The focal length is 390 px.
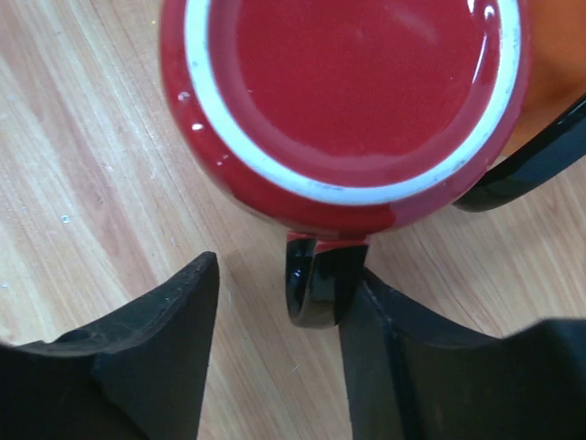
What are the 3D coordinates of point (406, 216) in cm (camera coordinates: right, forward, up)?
(2.4, 8.3, 0.1)

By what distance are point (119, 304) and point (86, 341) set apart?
98mm

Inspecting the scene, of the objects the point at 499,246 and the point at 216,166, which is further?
the point at 499,246

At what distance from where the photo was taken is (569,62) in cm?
10.4

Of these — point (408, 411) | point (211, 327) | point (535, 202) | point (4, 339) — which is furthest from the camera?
point (535, 202)

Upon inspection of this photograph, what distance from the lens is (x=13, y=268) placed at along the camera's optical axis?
0.155m

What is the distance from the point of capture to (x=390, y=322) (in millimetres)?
84

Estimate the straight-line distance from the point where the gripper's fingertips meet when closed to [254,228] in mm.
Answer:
21

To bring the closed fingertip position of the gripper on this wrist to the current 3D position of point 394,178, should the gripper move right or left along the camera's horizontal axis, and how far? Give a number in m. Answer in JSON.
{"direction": "right", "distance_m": 0.033}

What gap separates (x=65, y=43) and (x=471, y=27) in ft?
0.491

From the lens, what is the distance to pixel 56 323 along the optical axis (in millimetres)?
158

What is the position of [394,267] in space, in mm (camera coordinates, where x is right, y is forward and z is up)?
(43, 172, -20)

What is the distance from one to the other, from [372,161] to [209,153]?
0.032 m

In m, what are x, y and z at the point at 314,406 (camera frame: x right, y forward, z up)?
(0.009, 0.171, -0.081)

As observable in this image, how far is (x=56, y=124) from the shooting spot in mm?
154

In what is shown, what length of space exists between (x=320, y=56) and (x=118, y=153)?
110mm

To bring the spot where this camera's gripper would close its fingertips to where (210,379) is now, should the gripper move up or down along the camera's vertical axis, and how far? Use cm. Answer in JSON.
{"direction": "down", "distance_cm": 5.1}

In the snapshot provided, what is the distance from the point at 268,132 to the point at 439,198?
3.8 centimetres

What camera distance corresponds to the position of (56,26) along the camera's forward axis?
152 millimetres

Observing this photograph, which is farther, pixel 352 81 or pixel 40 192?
pixel 40 192

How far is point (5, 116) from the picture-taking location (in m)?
0.151

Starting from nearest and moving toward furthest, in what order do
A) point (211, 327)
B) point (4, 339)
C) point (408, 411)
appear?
point (408, 411), point (211, 327), point (4, 339)

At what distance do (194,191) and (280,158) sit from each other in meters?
0.093

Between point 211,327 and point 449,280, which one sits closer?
point 211,327

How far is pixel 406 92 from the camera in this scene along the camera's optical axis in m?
0.081

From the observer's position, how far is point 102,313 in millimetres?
159

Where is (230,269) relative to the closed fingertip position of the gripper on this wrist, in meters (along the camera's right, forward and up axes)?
(-0.014, 0.015, -0.003)
